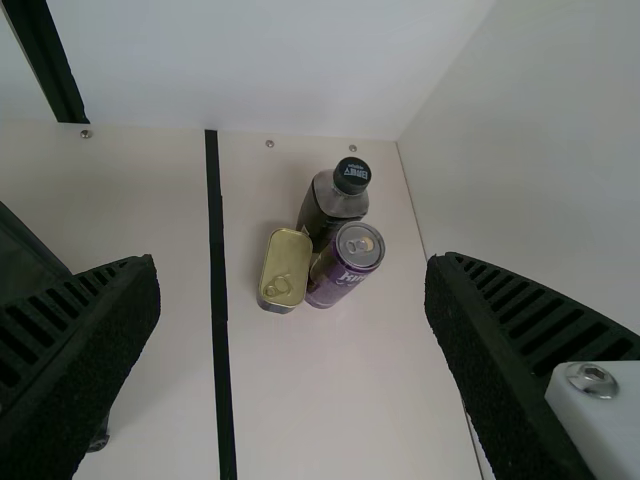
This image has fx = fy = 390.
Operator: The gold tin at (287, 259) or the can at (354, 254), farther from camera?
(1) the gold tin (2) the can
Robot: (1)
